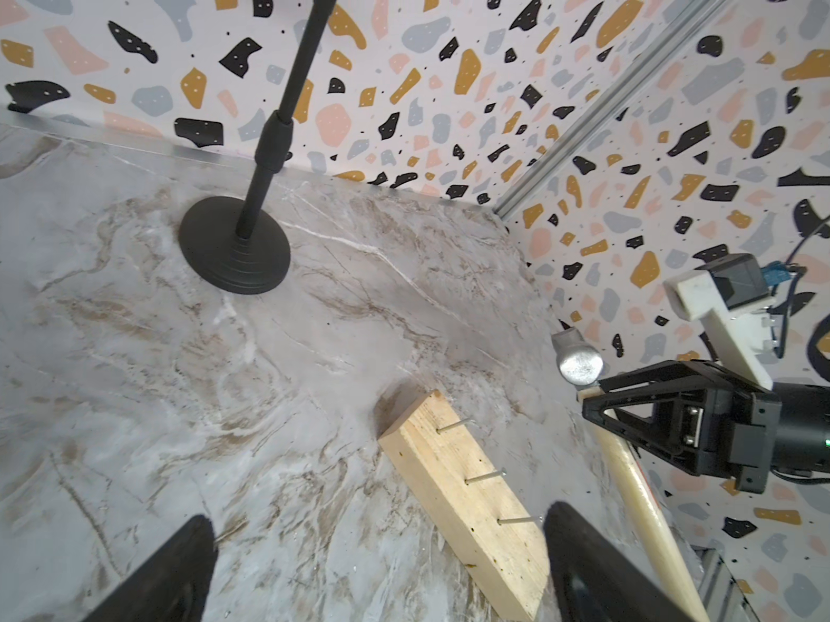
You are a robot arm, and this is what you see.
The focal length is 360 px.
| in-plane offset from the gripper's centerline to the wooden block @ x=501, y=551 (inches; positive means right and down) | (4.9, 9.3) |
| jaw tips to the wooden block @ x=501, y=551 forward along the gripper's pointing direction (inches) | 5.7 |
